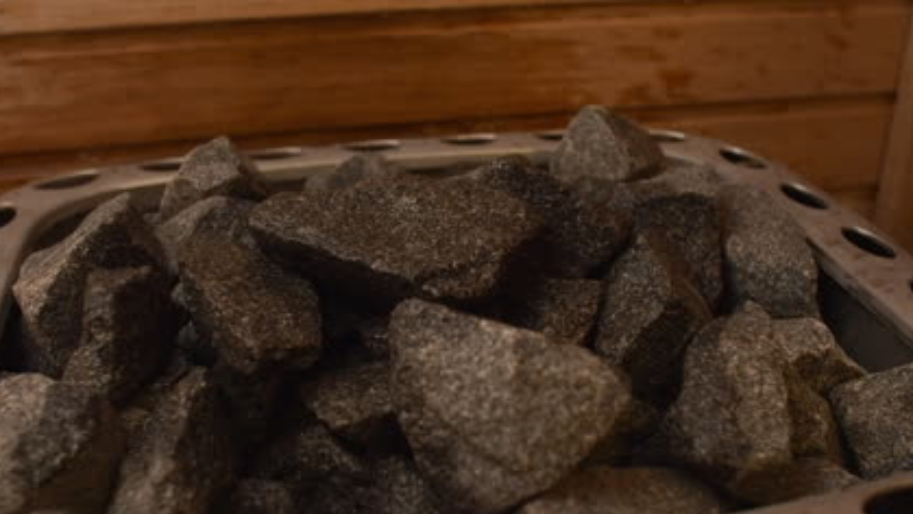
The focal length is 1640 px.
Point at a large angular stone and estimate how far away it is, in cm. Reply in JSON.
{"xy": [399, 236], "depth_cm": 69.3}
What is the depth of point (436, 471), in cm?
63.4
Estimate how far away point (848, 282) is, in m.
0.775
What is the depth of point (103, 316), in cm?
69.0
